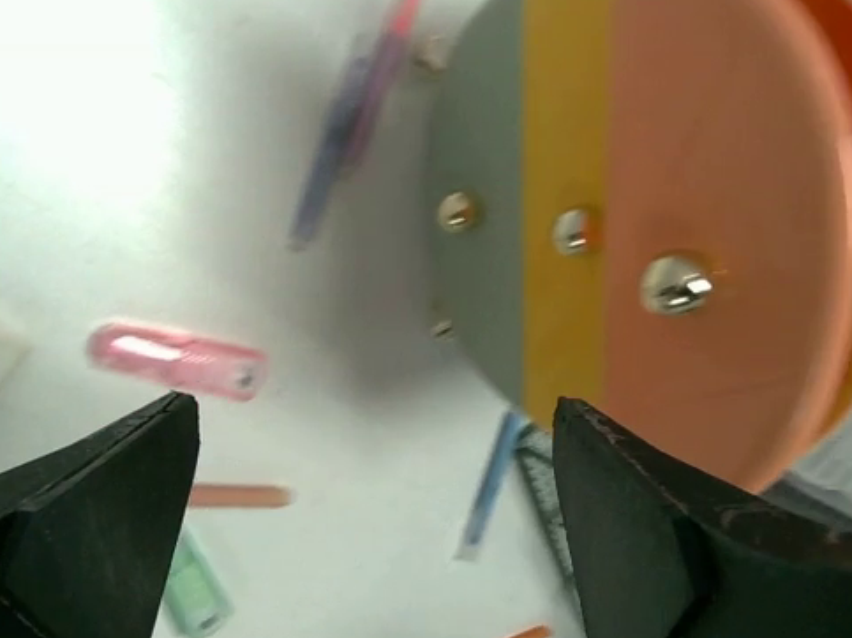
In the photo, is the blue pen at x=500, y=471 further right or further left than the translucent pink plastic marker at x=189, y=362? -> right
If the translucent pink plastic marker at x=189, y=362 is the reference, is the blue pen at x=500, y=471 closer to the camera or farther away? -> farther
